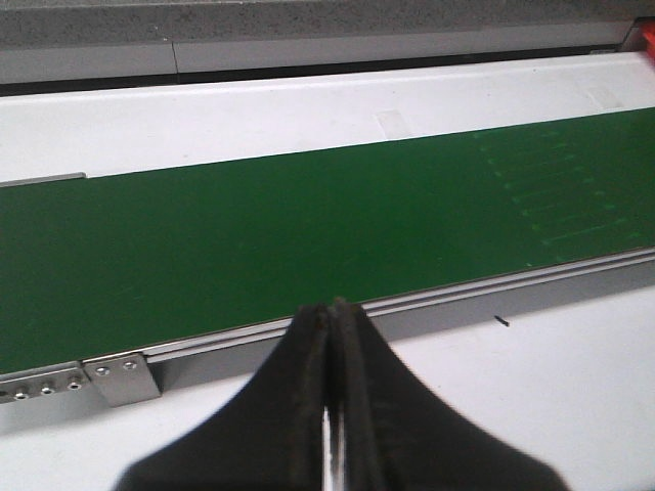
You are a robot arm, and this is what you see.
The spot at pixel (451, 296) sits 0.355 meters from the camera.
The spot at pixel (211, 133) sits 0.524 meters from the camera.
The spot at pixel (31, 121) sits 0.512 meters from the camera.
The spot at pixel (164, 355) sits 0.316 meters from the camera.
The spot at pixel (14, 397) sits 0.292 meters from the camera.
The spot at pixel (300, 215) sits 0.378 meters from the camera.
